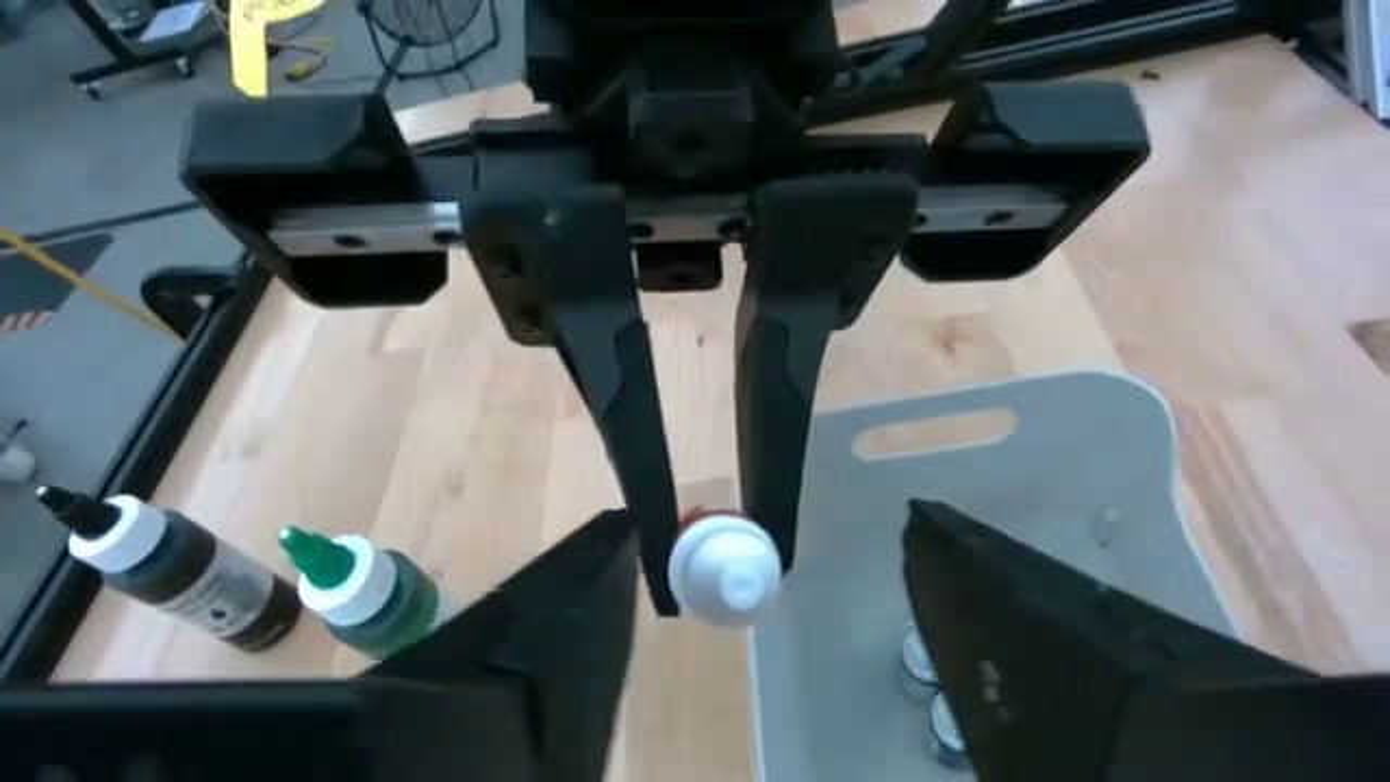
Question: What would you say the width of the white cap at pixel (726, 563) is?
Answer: 0.7 inches

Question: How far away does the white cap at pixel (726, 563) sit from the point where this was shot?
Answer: 4.2 inches

